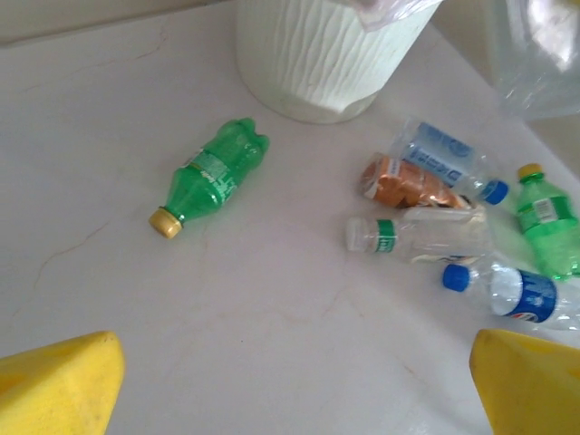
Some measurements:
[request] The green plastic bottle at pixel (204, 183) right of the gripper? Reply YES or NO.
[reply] NO.
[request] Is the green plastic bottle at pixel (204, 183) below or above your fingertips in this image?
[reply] Above.
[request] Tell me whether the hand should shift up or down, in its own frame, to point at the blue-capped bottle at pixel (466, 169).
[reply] Down.
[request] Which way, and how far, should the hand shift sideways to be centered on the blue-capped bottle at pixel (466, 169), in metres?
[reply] Right: 0.217 metres.
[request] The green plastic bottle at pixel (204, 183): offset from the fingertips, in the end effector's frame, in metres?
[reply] Left: 0.091 metres / down: 0.054 metres / forward: 0.271 metres.
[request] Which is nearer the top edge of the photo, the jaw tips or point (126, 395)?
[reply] The jaw tips.
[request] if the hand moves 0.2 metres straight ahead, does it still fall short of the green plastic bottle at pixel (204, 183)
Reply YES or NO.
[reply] YES.
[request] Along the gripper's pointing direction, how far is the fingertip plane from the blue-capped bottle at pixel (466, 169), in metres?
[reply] 0.360 metres.
